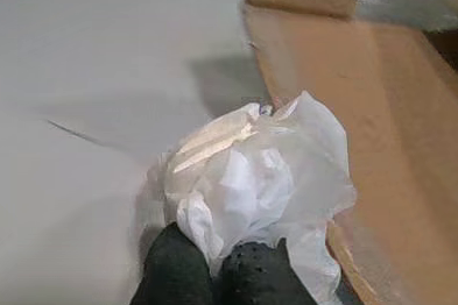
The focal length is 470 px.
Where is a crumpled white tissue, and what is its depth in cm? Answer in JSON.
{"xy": [260, 178], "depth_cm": 9.2}
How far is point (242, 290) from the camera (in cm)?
7.3
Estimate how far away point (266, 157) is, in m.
0.094
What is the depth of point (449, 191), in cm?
14.4
